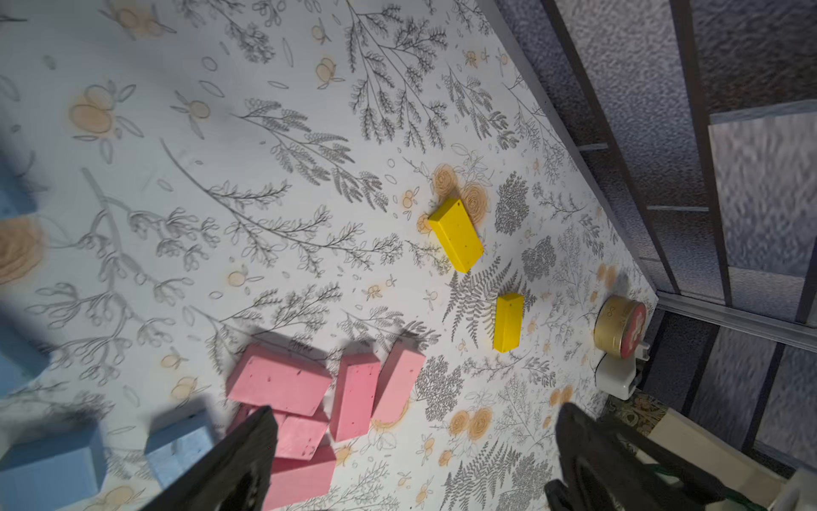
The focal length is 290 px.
Tell me which of the short yellow block at (449, 220) and the small magenta cube at (279, 380) sits nearer to the lens.
Answer:
the small magenta cube
What's the minimum gripper opening that fits around the short yellow block at (449, 220)? Roughly is fine.
Answer:
about 3 cm
Distance between the short yellow block at (449, 220) and the small magenta cube at (279, 380) please
Roughly is fine.
Answer:
about 17 cm
